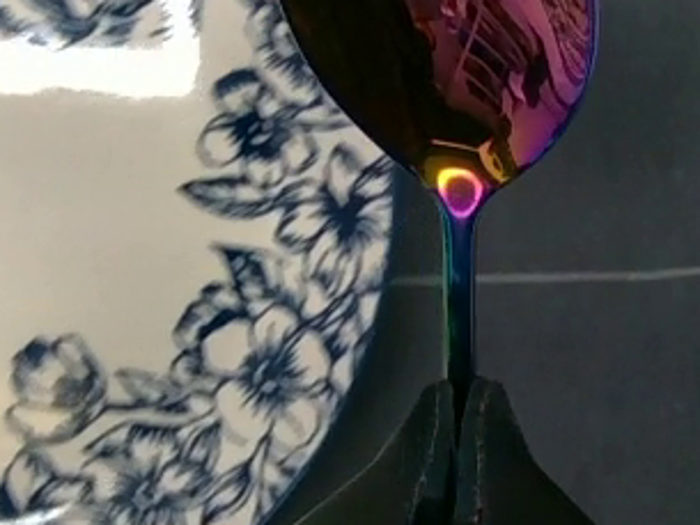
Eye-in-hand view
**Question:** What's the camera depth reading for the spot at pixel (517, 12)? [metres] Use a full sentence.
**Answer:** The picture puts the spot at pixel (517, 12) at a depth of 0.115 metres.

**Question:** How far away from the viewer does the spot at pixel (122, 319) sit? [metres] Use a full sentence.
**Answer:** As far as I can tell, the spot at pixel (122, 319) is 0.205 metres from the camera.

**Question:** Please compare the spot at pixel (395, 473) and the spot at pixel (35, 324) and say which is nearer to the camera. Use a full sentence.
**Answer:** Of the spot at pixel (395, 473) and the spot at pixel (35, 324), the shallower in depth is the spot at pixel (395, 473).

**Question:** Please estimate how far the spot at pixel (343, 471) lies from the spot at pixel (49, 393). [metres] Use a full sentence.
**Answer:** The 3D distance between the spot at pixel (343, 471) and the spot at pixel (49, 393) comes to 0.066 metres.

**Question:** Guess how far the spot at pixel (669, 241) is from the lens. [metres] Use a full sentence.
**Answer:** The spot at pixel (669, 241) is at a depth of 0.198 metres.

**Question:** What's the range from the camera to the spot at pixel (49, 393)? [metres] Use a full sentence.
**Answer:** In this image, the depth of the spot at pixel (49, 393) is roughly 0.209 metres.

